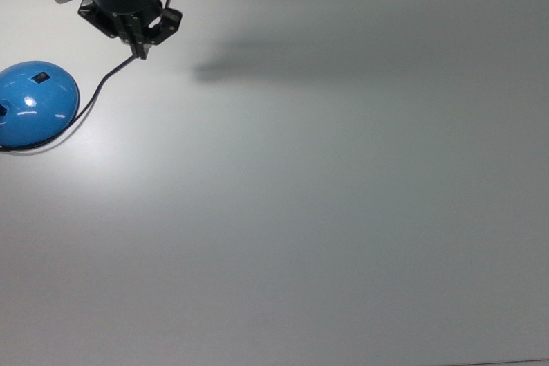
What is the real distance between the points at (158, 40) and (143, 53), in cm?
5.4
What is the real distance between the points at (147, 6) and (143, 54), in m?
0.124
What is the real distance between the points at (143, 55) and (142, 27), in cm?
7.1
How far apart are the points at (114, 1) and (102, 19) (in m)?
0.098
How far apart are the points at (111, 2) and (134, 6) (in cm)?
2.6
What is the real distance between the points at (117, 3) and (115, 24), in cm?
7.6
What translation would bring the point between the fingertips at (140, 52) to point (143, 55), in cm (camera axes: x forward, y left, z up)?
-0.9, -0.8, -0.4
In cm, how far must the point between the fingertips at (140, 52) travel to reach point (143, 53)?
1.4
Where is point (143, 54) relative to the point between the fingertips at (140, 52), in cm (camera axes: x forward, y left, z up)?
-1.1, -0.8, -0.3
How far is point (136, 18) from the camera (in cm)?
76.6
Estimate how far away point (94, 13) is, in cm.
78.5
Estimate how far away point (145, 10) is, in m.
0.763
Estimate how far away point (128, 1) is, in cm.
71.8
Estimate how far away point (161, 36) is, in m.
0.804
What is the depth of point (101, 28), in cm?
80.4
